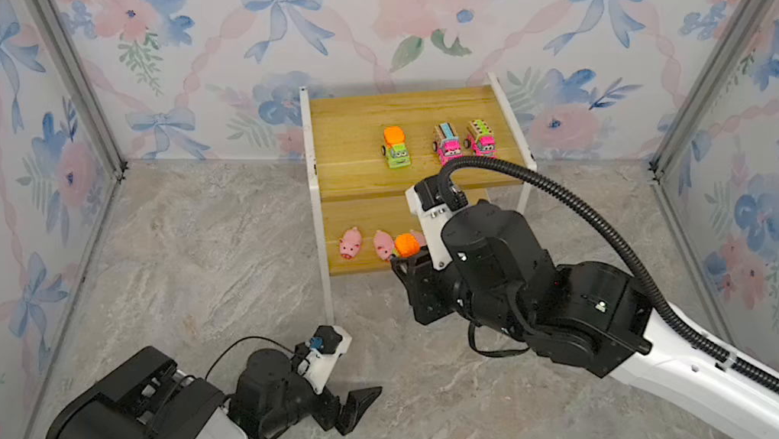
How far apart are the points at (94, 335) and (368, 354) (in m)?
0.472
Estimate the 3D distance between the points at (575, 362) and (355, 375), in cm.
52.7
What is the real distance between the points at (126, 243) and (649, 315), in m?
0.936
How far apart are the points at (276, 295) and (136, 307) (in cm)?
24.8
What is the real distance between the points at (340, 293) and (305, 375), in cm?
24.3
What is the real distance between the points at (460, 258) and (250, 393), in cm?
36.3
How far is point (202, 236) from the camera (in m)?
1.110
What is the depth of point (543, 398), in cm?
91.0
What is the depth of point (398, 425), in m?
0.880
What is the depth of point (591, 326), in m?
0.437
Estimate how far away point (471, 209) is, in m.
0.506
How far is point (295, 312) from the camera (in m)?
1.008
